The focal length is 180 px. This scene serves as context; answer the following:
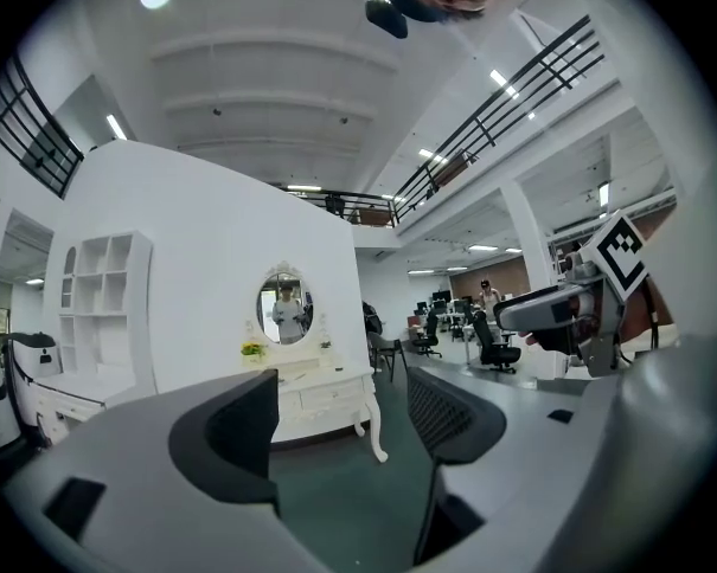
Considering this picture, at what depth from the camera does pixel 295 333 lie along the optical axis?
53.25 inches

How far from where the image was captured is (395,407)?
1.699 meters

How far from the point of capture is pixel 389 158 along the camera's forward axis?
3864mm

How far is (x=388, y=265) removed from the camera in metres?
4.625

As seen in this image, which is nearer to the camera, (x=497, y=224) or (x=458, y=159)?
(x=458, y=159)

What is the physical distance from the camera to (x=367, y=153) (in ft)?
14.011

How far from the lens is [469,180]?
2.072 metres

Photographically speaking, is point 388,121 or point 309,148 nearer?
point 388,121

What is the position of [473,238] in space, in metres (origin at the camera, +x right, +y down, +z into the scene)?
(3.019, -1.239, 4.146)

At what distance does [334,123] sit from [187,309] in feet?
15.707

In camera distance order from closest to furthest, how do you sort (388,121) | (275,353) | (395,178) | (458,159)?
(275,353) → (458,159) → (388,121) → (395,178)

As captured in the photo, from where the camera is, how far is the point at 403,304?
181.51 inches

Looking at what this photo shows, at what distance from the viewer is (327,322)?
1.461 meters

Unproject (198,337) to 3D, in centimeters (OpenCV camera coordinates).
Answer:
(-121.3, 40.5, 105.1)

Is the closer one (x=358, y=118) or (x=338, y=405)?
(x=338, y=405)

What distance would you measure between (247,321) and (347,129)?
4.863 meters

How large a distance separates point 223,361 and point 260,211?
1.291m

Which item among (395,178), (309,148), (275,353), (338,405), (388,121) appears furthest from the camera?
(395,178)

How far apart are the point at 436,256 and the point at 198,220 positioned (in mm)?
5292

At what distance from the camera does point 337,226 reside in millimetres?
1676

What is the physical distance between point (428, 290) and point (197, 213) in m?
5.635

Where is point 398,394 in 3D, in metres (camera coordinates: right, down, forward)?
(0.503, 1.341, 1.997)

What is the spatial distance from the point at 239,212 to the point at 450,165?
10.591ft
